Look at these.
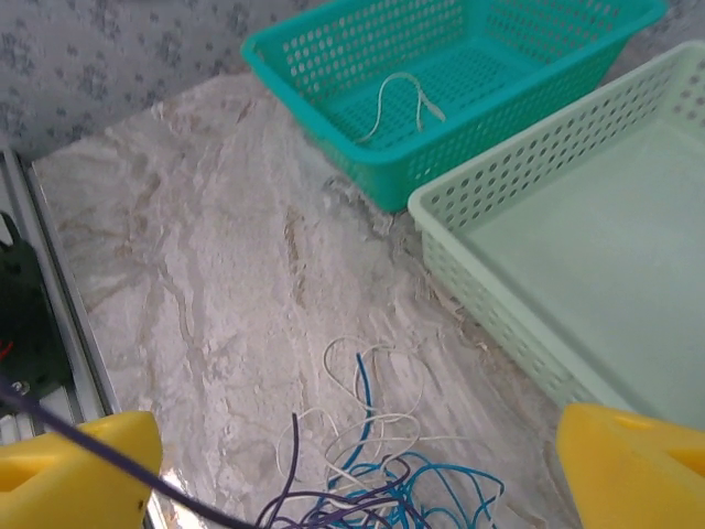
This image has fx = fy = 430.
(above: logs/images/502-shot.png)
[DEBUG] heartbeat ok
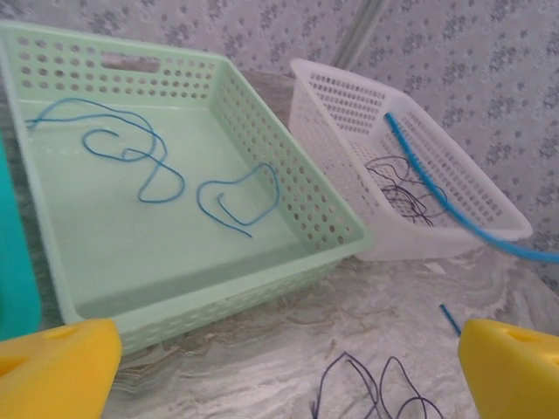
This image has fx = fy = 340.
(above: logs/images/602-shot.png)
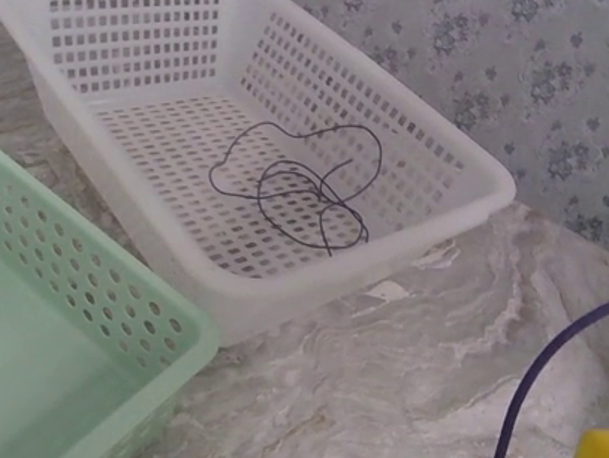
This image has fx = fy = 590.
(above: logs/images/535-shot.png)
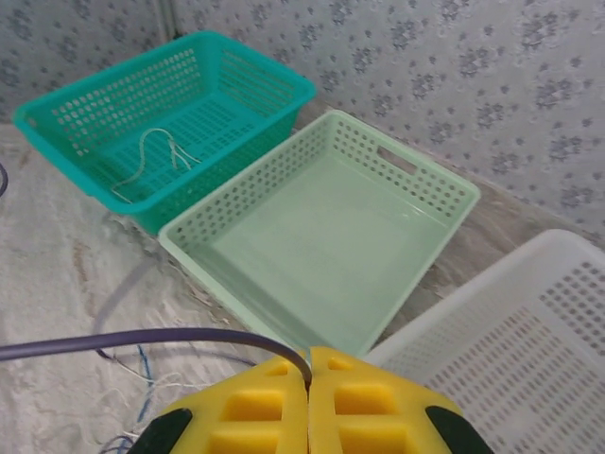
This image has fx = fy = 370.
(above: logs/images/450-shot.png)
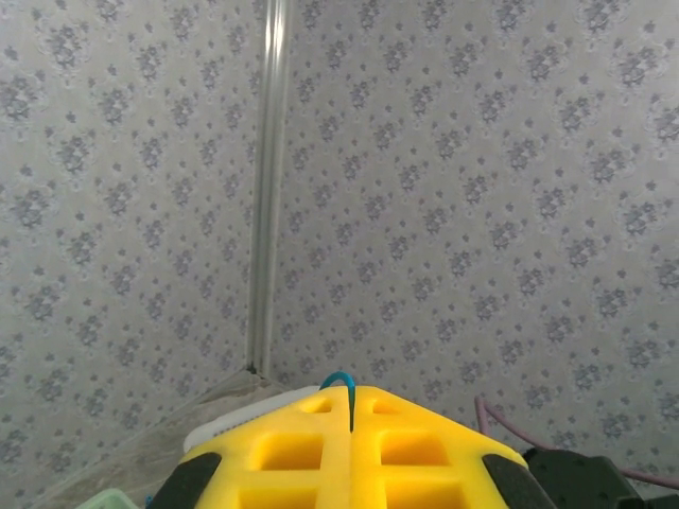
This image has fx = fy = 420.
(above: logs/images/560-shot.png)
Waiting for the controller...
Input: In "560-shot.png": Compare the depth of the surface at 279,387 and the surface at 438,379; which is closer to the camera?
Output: surface at 438,379
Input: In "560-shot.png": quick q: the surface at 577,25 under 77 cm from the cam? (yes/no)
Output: Yes
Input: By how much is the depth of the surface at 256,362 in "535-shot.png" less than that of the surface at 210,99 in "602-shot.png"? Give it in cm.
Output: 12
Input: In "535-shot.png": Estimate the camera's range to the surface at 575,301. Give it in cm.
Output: 52
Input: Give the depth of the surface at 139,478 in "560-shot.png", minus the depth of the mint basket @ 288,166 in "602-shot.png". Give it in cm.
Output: 25
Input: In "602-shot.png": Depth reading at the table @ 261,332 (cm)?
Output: 30
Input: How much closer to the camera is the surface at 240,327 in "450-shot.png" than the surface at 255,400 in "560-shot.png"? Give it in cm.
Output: 42
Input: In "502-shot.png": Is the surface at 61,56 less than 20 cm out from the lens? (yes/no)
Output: No
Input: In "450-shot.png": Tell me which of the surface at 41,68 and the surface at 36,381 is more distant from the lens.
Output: surface at 41,68
